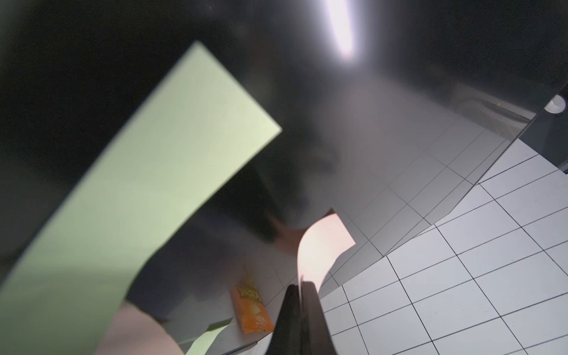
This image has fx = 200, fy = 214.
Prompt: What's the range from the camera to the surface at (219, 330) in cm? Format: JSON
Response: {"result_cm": 14.1}

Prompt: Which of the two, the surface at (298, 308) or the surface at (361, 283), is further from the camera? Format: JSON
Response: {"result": "surface at (361, 283)"}

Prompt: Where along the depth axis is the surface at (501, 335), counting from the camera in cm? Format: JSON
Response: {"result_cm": 44.8}

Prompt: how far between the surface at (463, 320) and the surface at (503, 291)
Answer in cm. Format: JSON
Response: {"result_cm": 11.1}

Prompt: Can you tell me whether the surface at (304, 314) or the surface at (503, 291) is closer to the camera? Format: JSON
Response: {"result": "surface at (304, 314)"}

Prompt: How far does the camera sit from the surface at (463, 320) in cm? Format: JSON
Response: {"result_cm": 48.2}

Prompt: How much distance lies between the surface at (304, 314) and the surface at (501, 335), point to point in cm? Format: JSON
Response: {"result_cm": 67.0}

